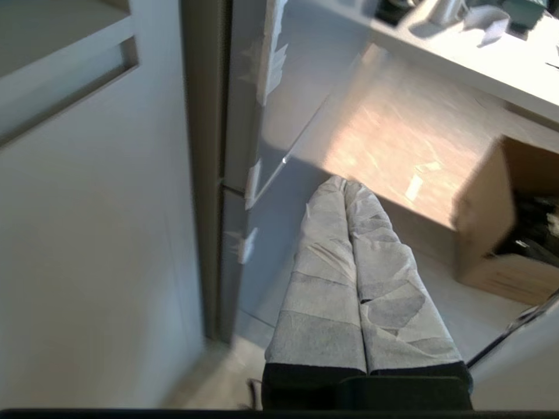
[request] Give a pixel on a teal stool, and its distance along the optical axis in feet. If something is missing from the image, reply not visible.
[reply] not visible
[request] Estimate depth: the cardboard box. A rough figure will do. If something is missing from the image, reply not visible.
[reply] 5 feet.
